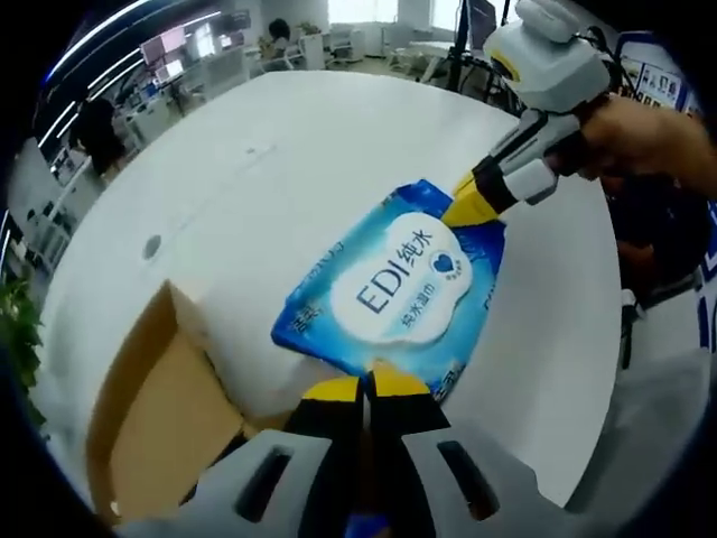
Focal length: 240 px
(1) Tell me how far into the scene the round white table located at (337, 157) sits, measured from the camera.
Solution: ~288 mm
(2) For this image, is the camera closer to point (303, 371) or not, when compared with point (415, 107)? Reply YES or NO.
Solution: YES
(3) Checking: how far is point (195, 205) from the round white table located at (337, 157)?
Solution: ~210 mm
(4) please estimate depth for point (195, 205)
Solution: ~257 mm
(5) From this vantage point, how far off is point (441, 239)?
Solution: ~169 mm
(6) how far away is point (492, 406) from the camera in this shot
Solution: ~143 mm
(7) How far would I have to move to get from point (492, 406) to point (303, 371) in a straight line?
Solution: ~151 mm
(8) What's the distance from my viewpoint to point (406, 272)?
Solution: ~155 mm
